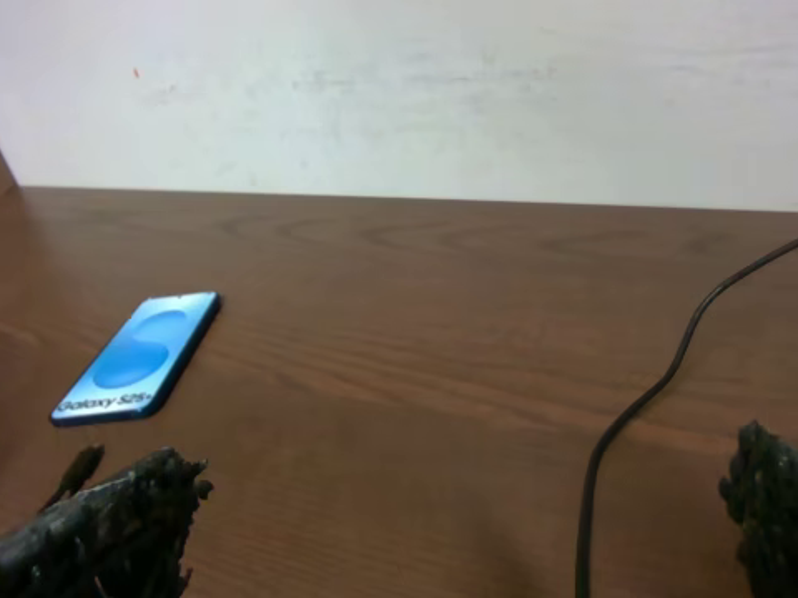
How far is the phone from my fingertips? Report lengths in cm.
37.2 cm
